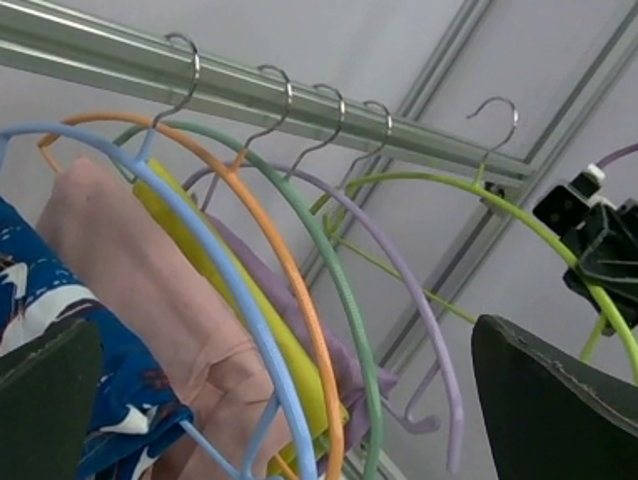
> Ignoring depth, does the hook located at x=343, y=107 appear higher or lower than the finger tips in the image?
higher
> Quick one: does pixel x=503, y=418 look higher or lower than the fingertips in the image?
lower
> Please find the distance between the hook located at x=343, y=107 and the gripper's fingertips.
351 mm
